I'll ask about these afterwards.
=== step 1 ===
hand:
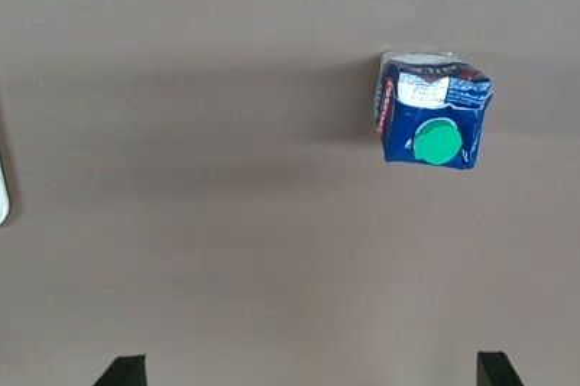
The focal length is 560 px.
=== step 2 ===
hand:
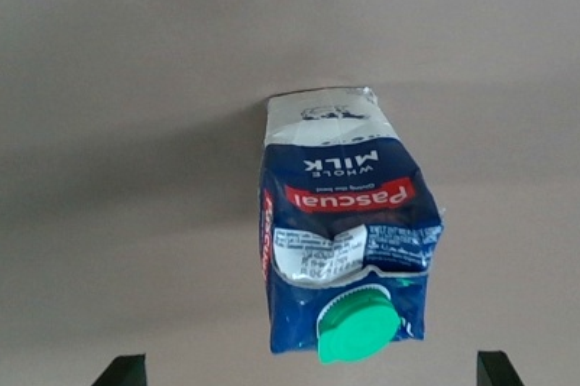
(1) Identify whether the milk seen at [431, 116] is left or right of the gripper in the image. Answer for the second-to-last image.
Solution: right
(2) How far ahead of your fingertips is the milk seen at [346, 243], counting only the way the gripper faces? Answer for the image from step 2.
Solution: about 43mm
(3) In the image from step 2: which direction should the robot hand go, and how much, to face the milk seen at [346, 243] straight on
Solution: right by 10mm, up by 24mm
